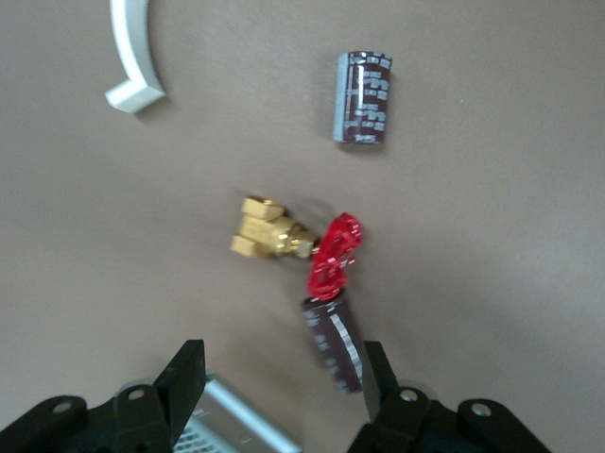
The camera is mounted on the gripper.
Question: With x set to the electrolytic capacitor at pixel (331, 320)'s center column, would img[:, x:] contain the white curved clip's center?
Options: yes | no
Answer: no

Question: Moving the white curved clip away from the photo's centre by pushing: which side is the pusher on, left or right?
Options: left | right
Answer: right

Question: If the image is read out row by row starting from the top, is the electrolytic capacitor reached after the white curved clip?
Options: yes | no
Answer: yes

